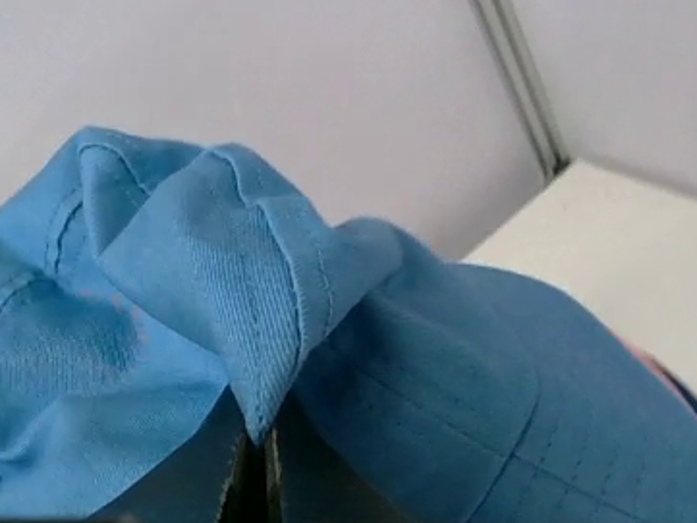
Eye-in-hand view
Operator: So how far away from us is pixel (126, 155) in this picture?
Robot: 16 centimeters.
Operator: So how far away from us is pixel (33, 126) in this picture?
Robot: 71 centimeters.
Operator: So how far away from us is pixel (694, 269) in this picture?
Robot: 81 centimeters.
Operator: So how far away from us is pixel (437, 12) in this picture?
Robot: 89 centimeters.
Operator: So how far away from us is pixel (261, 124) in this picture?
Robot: 83 centimeters.
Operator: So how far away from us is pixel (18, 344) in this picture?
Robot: 15 centimeters.
